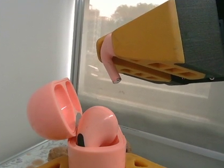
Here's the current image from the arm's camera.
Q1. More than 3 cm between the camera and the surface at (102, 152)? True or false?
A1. True.

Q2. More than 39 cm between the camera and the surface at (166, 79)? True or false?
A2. False.

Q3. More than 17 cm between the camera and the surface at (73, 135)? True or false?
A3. False.

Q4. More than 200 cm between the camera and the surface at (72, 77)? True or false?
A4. False.

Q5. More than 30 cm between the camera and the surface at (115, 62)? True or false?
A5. False.

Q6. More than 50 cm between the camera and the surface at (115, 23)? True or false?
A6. True.

